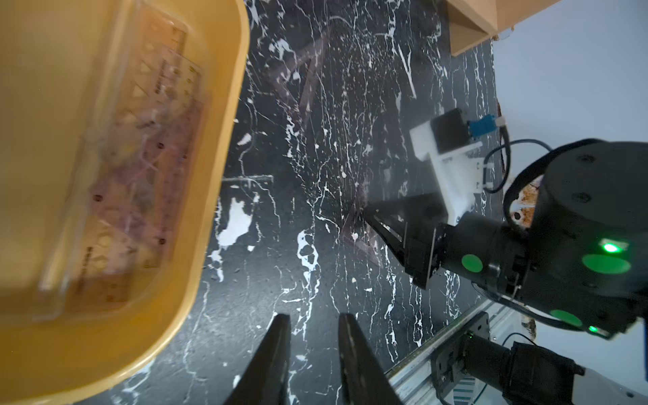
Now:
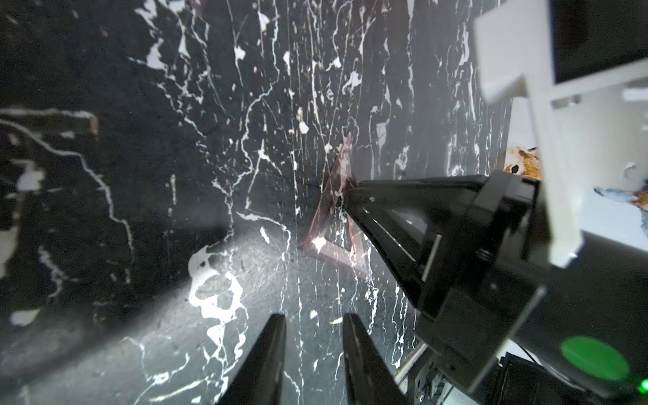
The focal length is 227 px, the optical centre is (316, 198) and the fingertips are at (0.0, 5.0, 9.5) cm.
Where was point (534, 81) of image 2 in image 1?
[432, 155]
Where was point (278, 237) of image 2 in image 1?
[333, 230]
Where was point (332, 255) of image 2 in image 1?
[362, 245]
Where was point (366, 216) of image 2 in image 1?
[376, 221]
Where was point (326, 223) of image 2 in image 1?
[357, 225]
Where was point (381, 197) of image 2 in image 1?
[386, 208]
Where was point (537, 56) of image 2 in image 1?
[431, 146]
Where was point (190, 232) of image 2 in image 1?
[298, 222]
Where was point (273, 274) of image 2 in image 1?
[332, 250]
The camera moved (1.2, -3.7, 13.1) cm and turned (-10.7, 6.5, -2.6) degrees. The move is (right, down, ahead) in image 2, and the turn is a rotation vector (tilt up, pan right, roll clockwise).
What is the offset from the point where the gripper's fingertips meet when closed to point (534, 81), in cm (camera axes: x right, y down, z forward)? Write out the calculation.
Match in image 1: (432, 155)
Lens distortion: small
Corrected for the turn = (432, 155) rotated by (10.7, -6.5, 2.6) degrees = (409, 117)
Shift in x = 409 - 534 = -125 px
Pixels from centre = 409 - 316 = 93 px
Depth = (focal length · move right - pixels from centre · move ahead) / shift = (227 · 1.2 - 93 · 13.1) / (-125) = (272.4 - 1218.3) / (-125) = -945.9 / (-125) = 7.6 cm
Right of the camera ≈ 7.3 cm
Down from the camera ≈ -3.7 cm
Offset = (right, down, depth) - fingertips = (7.3, -3.7, 7.6) - (0.0, 5.0, 9.5) = (7.3, -8.7, -1.9) cm
Would the fingertips close on that exact spot? no
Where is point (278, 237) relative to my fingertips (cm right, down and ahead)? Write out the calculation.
Match in image 1: (333, 230)
Lens distortion: small
Corrected for the turn = (333, 230) rotated by (10.7, -6.5, 2.6) degrees = (307, 187)
Shift in y = 187 - 237 = -50 px
Pixels from centre = 187 - 198 = -11 px
Depth = (focal length · move down - pixels from centre · move ahead) / shift = (227 · (-3.7) - (-11) · 13.1) / (-50) = (-839.9 - (-144.1)) / (-50) = -695.8 / (-50) = 13.9 cm
Right of the camera ≈ -2.3 cm
Down from the camera ≈ 2.2 cm
Offset = (right, down, depth) - fingertips = (-2.3, 2.2, 13.9) - (0.0, 5.0, 9.5) = (-2.3, -2.8, 4.4) cm
Would the fingertips close on that exact spot? no
